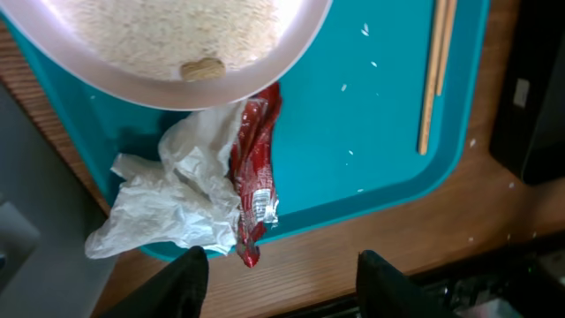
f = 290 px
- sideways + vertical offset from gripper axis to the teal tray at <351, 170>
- Go 6.4 centimeters to the right and 5.5 centimeters down.
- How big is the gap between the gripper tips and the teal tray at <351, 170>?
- About 18.5 centimeters from the teal tray at <351, 170>.
